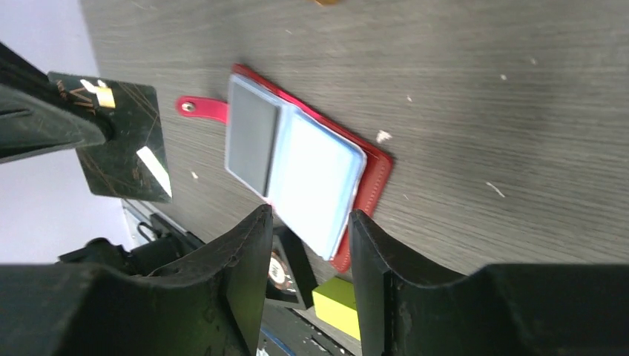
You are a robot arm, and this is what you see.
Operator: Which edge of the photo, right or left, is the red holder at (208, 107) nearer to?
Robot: left
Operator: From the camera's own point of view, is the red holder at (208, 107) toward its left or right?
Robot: left
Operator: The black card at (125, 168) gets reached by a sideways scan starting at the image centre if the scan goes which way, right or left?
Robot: left
